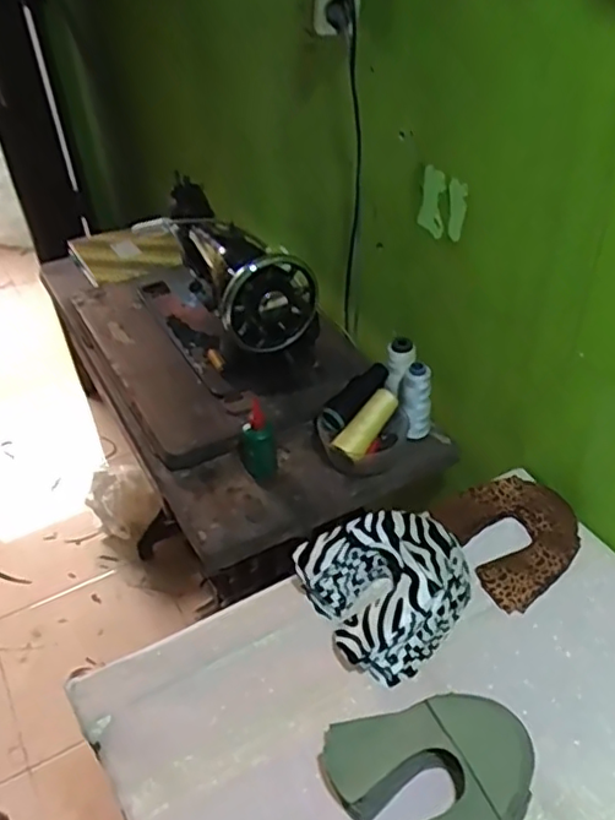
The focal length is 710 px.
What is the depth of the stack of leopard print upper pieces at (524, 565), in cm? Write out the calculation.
Endpoints: (447, 497), (525, 611)
True span: about 16.6 cm
Apparent span = sqrt((525 - 447)^2 + (611 - 497)^2) = 138 px
Depth = focal length * true span / apparent span = 710 * 16.6 / 138 = 85.4 cm
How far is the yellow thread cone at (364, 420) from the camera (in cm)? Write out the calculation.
Endpoints: (395, 395), (343, 454)
True span: about 10.6 cm
Apparent span = sqrt((395 - 343)^2 + (454 - 395)^2) = 79 px
Depth = focal length * true span / apparent span = 710 * 10.6 / 79 = 95.3 cm
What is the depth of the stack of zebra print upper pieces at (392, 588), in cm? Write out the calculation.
Endpoints: (331, 526), (414, 676)
True span: about 19.2 cm
Apparent span = sqrt((414 - 331)^2 + (676 - 526)^2) = 171 px
Depth = focal length * true span / apparent span = 710 * 19.2 / 171 = 79.7 cm
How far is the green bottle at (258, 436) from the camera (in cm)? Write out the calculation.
Endpoints: (253, 399), (270, 480)
True span: about 11.0 cm
Apparent span = sqrt((270 - 253)^2 + (480 - 399)^2) = 83 px
Depth = focal length * true span / apparent span = 710 * 11.0 / 83 = 94.1 cm
